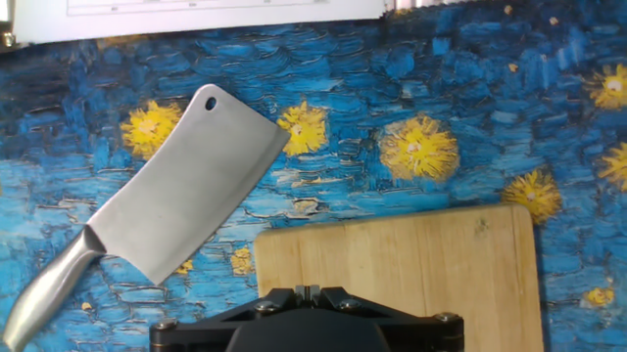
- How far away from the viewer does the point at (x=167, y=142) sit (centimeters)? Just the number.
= 37.7
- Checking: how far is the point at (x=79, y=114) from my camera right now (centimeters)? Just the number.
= 37.6
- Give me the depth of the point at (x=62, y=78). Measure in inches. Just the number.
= 14.8
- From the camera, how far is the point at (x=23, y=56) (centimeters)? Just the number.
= 37.1
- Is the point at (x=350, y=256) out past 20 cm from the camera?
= yes
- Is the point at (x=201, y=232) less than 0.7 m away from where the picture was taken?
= yes
